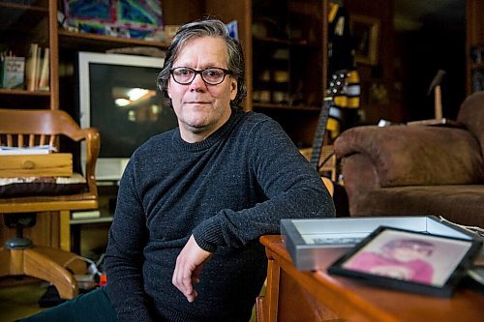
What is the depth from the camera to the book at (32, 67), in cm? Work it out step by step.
Edges: (34, 43), (30, 91)
Real size across the view: about 24.0 cm
Size in the image = sqrt((34 - 30)^2 + (91 - 43)^2) = 48 px
Focal length: about 470 px
Distance = focal length * real size / size in the image = 470 * 24.0 / 48 = 235.0 cm
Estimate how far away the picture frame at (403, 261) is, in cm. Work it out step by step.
Edges: (327, 271), (480, 242)
Real size across the view: about 14.1 cm
Size in the image = sqrt((480 - 327)^2 + (271 - 242)^2) = 156 px
Distance = focal length * real size / size in the image = 470 * 14.1 / 156 = 42.5 cm
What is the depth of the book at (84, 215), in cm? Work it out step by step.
Edges: (71, 216), (100, 213)
Real size across the view: about 15.4 cm
Size in the image = sqrt((100 - 71)^2 + (216 - 213)^2) = 29 px
Distance = focal length * real size / size in the image = 470 * 15.4 / 29 = 249.6 cm
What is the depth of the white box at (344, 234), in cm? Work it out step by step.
Edges: (284, 245), (476, 239)
Real size across the view: about 22.9 cm
Size in the image = sqrt((476 - 284)^2 + (245 - 239)^2) = 192 px
Distance = focal length * real size / size in the image = 470 * 22.9 / 192 = 56.1 cm
